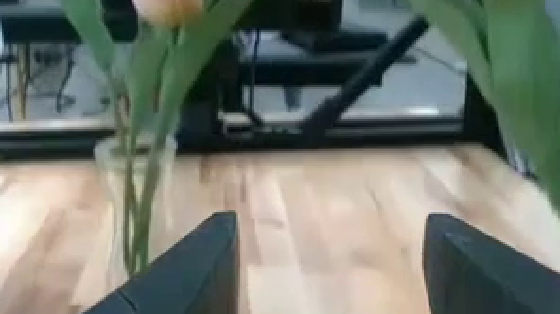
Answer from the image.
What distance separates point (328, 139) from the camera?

Looks like 78.0 cm.

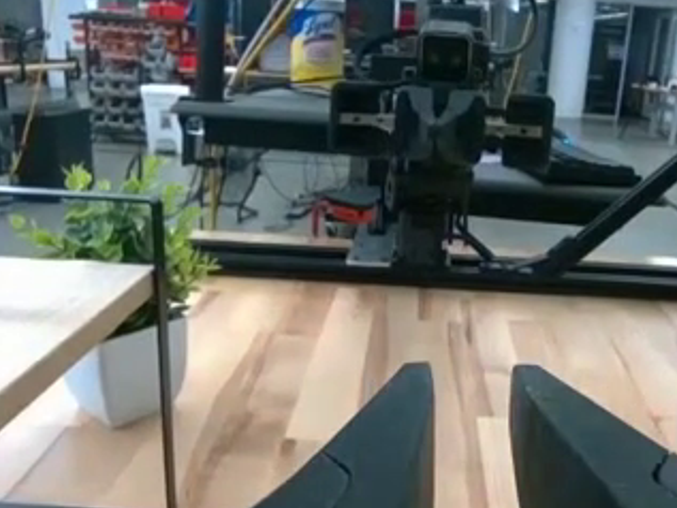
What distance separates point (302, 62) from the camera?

Looks like 144.3 cm.

